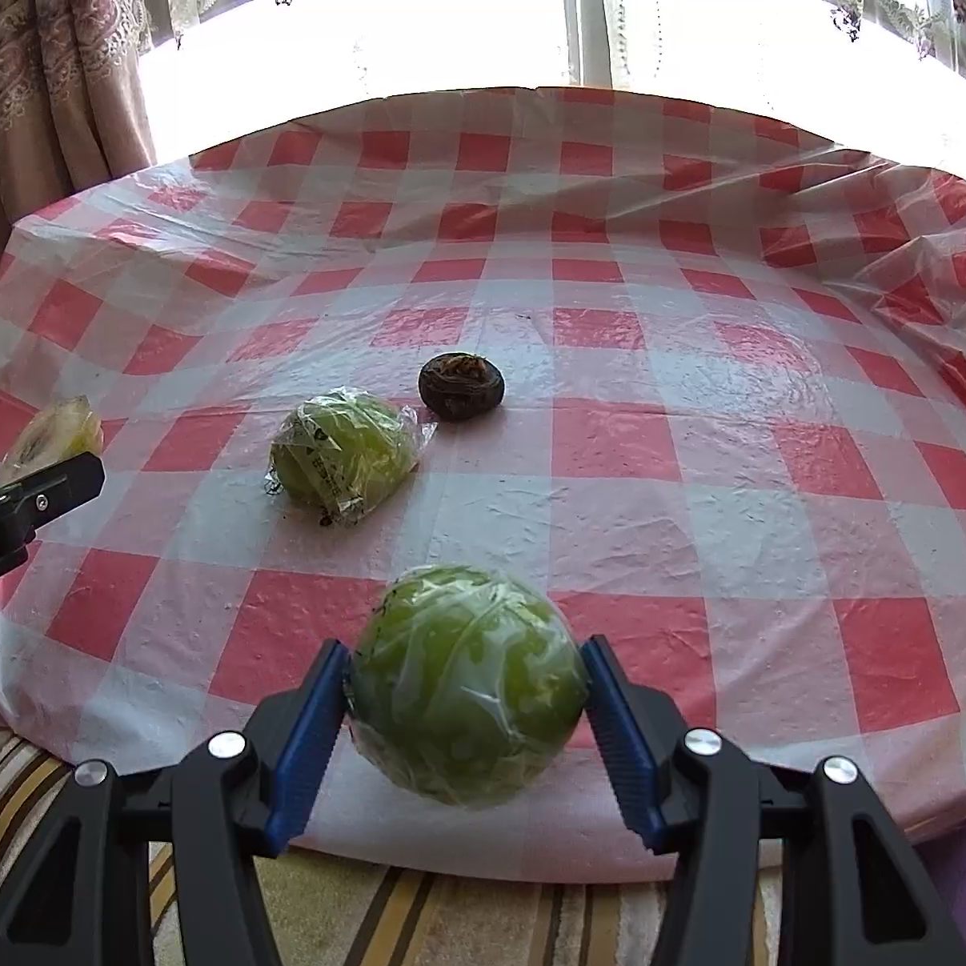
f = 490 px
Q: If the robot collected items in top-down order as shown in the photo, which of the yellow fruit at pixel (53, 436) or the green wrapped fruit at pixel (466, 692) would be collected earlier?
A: the yellow fruit
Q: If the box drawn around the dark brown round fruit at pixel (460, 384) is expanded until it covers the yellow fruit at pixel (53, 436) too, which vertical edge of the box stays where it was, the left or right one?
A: right
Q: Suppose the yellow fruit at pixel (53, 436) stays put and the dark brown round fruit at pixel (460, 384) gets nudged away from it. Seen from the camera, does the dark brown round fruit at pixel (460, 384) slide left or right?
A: right
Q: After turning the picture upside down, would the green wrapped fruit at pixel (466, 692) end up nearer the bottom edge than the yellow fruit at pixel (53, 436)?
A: no
